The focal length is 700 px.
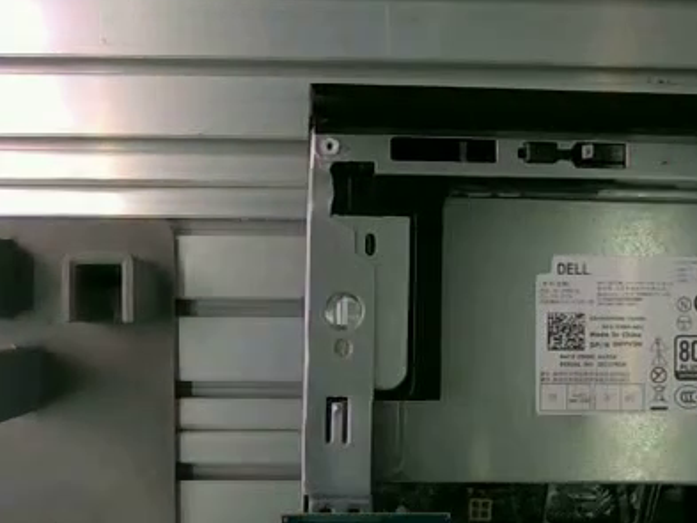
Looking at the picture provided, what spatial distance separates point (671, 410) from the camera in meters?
0.189

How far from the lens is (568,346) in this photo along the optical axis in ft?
0.618

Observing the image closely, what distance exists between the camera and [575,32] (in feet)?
1.181

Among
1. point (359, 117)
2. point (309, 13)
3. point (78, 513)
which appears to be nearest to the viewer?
point (359, 117)

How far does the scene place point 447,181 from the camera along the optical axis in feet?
0.594

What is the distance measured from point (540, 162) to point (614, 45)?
216 millimetres

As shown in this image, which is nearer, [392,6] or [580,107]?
[580,107]

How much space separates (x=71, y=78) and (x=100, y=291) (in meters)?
0.110

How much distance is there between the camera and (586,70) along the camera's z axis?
359 mm

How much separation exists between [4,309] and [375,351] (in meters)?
0.224

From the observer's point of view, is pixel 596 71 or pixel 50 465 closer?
pixel 50 465

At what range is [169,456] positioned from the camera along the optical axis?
32.9 cm

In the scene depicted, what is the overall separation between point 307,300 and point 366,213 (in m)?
0.026

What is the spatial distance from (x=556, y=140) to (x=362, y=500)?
103mm

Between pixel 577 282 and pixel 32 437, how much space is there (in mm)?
264

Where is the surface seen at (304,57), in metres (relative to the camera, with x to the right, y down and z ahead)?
(-0.022, -0.101, 0.352)

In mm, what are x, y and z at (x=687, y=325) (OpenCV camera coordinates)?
(91, 17, 190)

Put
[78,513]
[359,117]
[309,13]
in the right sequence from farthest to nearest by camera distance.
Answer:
1. [309,13]
2. [78,513]
3. [359,117]

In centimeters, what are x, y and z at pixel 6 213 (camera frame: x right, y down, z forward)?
(-16.8, -2.4, 33.9)

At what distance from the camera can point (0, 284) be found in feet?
1.041

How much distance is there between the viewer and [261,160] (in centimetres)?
34.7

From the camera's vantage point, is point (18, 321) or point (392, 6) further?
point (392, 6)

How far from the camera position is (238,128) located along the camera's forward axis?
0.348 meters
